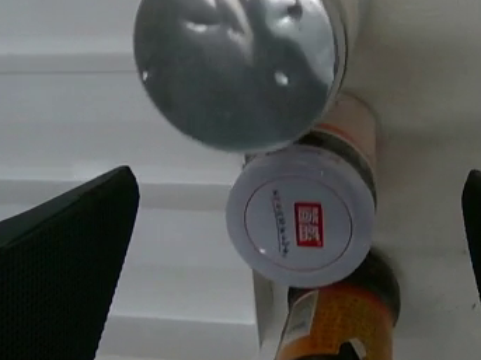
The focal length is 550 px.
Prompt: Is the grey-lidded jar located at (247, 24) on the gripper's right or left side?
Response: left

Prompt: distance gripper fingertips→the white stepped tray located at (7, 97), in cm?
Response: 25.1 cm

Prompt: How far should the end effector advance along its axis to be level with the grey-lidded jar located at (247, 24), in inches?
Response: 1.1 in

